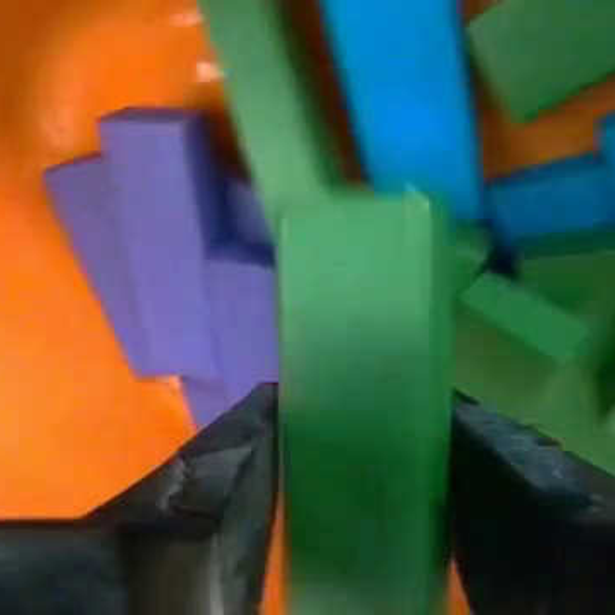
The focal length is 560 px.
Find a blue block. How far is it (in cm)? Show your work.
Location: (404, 86)
Opposite edges: (351, 116), (471, 98)
Size in the image = sqrt((471 - 351)^2 + (116 - 98)^2) = 121 px
Real size: about 2.3 cm
Distance from the camera = focal length * real size / size in the image = 560 * 2.3 / 121 = 10.6 cm
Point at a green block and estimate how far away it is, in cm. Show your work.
Location: (361, 393)
Opposite edges: (282, 405), (449, 402)
Size in the image = sqrt((449 - 282)^2 + (405 - 402)^2) = 167 px
Real size: about 2.5 cm
Distance from the camera = focal length * real size / size in the image = 560 * 2.5 / 167 = 8.4 cm
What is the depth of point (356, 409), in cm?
8.2
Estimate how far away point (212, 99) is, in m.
0.143
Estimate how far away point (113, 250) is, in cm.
17.1
